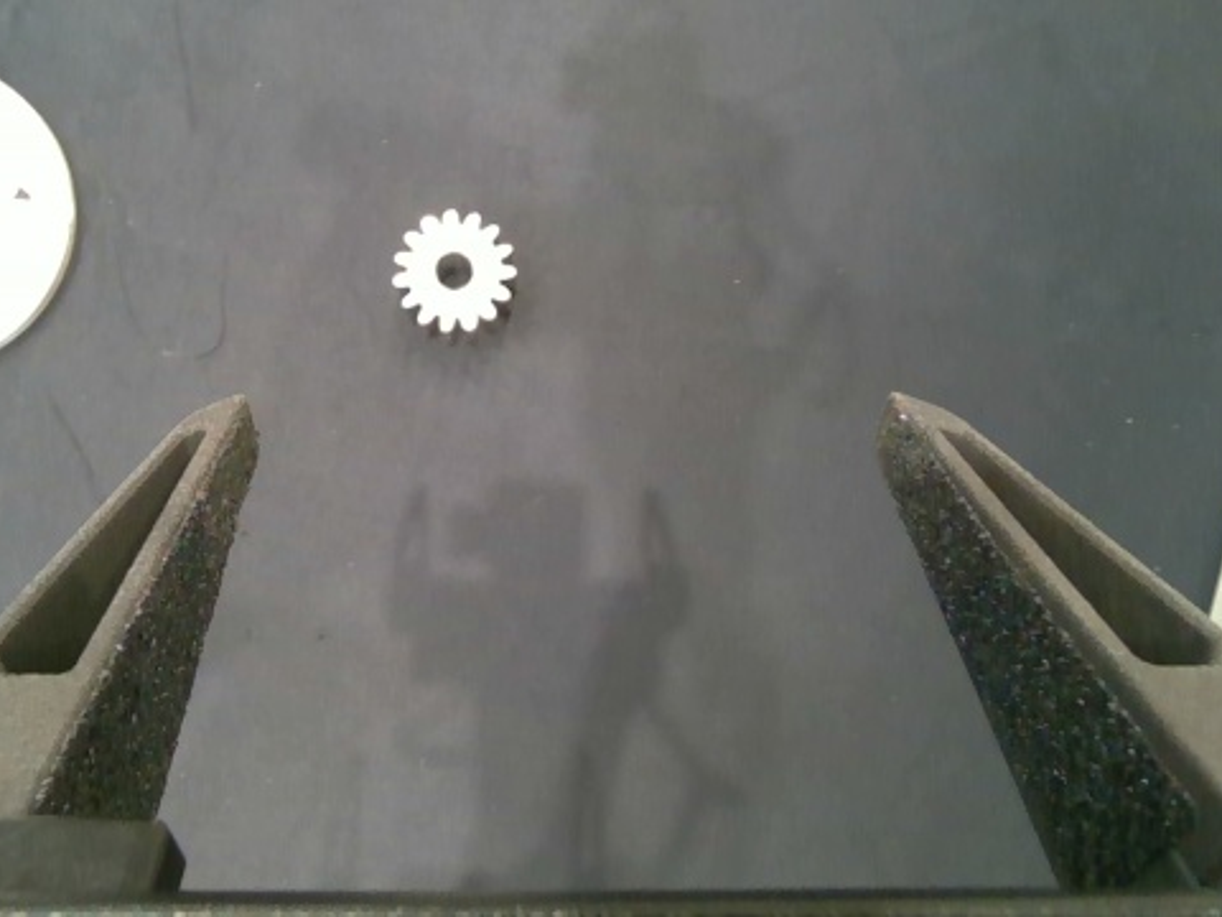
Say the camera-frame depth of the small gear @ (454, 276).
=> approx. 35.8 cm
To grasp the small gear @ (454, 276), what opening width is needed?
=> approx. 4.7 cm
